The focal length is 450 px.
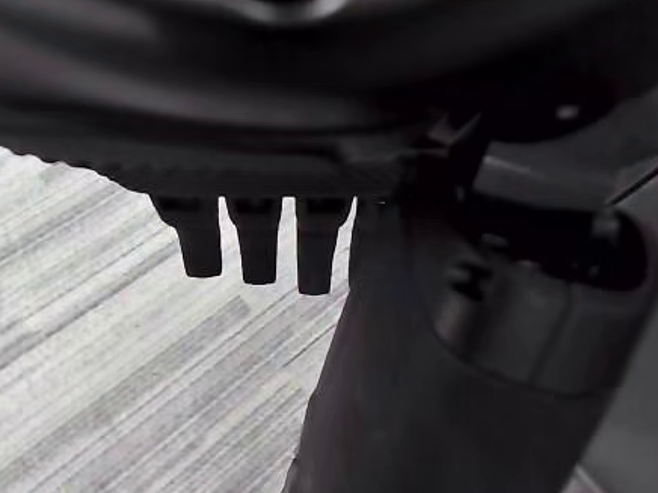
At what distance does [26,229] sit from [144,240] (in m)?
0.174

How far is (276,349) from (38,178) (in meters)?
0.463

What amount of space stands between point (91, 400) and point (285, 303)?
289mm

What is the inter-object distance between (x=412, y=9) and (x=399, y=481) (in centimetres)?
6.6

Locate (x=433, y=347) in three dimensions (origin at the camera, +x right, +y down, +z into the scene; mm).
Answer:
(14, 14, 61)

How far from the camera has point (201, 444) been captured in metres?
0.563

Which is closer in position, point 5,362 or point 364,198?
point 364,198

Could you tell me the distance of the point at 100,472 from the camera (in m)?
0.536

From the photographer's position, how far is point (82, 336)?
60.8 cm

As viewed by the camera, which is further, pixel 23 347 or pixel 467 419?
pixel 23 347

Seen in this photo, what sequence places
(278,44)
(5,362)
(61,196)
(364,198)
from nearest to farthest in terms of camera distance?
1. (278,44)
2. (364,198)
3. (5,362)
4. (61,196)

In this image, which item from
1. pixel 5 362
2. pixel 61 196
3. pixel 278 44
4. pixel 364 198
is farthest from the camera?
pixel 61 196

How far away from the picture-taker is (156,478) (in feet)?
1.771

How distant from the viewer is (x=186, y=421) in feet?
1.880

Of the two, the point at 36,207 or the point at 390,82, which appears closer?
the point at 390,82

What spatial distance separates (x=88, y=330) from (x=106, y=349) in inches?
1.49

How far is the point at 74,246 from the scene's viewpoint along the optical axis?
2.184 ft

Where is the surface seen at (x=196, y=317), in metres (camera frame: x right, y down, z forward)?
(-0.189, 0.103, 0.636)

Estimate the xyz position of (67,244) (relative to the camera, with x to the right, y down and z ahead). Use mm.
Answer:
(-390, -1, 666)

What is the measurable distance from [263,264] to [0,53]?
12.2cm

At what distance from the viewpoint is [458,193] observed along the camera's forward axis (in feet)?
0.194

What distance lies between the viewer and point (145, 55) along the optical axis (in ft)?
0.155

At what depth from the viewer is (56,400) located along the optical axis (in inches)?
22.37
